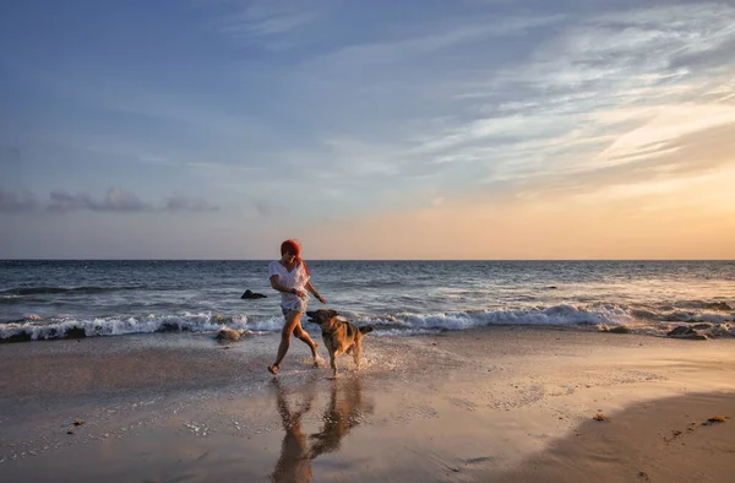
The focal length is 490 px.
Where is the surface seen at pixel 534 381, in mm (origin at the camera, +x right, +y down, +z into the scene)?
(2461, 2065, 7172)

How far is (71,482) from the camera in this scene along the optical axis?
12.9 feet

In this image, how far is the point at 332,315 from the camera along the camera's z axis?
7.82m

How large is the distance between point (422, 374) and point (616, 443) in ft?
11.2

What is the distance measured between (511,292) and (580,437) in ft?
75.7

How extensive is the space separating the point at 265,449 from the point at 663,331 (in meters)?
12.4

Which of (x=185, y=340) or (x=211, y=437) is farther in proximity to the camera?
(x=185, y=340)

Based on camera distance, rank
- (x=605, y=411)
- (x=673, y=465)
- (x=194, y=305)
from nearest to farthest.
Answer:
(x=673, y=465) < (x=605, y=411) < (x=194, y=305)

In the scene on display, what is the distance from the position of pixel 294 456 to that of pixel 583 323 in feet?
42.1

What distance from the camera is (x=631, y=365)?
8453mm

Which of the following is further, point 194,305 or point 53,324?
point 194,305

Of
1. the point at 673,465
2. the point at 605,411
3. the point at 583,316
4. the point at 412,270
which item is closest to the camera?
the point at 673,465

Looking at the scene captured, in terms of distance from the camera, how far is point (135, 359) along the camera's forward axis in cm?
904

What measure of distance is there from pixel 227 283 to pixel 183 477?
33.0 metres

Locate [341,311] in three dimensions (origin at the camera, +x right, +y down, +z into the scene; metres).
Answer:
(-0.96, 2.58, 17.84)

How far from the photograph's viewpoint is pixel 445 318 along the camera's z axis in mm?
14383

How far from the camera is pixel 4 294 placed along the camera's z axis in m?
24.9

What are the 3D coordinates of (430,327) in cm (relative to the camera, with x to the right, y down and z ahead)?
(179, 245, 1384)

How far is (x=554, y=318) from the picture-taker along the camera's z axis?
1531cm

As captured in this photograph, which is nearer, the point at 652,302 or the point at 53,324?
the point at 53,324

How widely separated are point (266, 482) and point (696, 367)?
794 centimetres

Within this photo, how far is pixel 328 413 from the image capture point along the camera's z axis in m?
5.76

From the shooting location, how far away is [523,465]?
4227 mm
